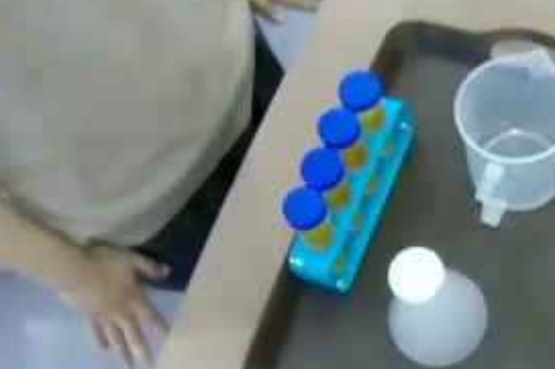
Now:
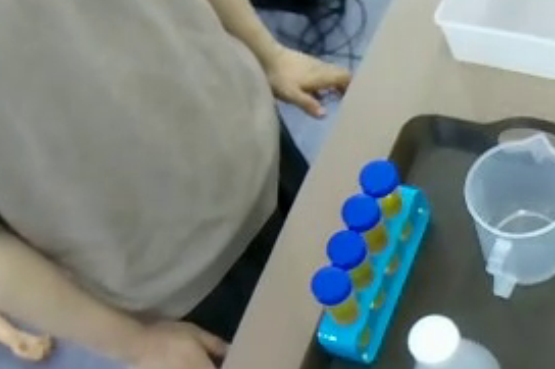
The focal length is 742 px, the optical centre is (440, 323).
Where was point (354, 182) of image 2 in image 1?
[332, 94]
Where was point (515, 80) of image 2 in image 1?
out of view
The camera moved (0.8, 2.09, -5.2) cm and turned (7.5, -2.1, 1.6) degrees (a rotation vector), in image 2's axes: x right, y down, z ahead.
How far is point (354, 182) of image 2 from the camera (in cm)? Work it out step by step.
Same point in image 1: (332, 94)
Lens distortion: too large to triangulate
Depth ≈ 79.1 cm
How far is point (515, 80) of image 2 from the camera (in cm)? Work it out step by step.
Same point in image 1: out of view, so can't triangulate
Depth ≈ 80.4 cm
